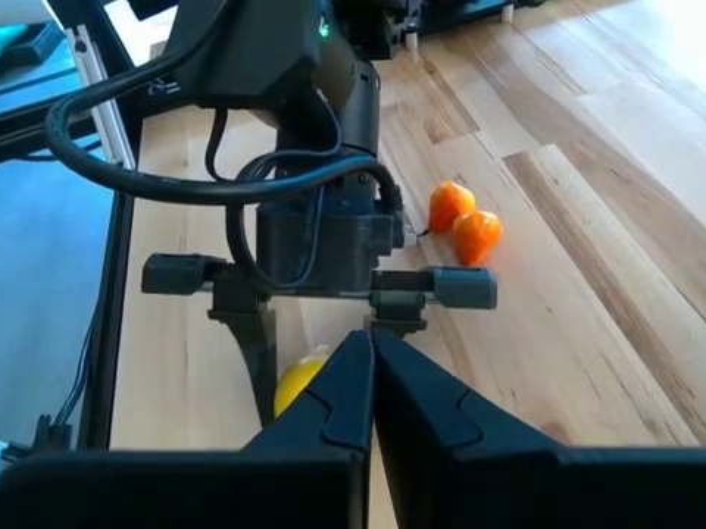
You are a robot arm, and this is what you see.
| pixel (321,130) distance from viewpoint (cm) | 21.8 |
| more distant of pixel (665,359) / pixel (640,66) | pixel (640,66) |
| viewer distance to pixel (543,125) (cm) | 40.3 |
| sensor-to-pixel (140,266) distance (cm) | 37.7 |
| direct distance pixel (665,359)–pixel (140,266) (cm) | 36.4 |
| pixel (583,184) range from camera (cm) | 35.6 |
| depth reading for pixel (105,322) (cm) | 34.6 |
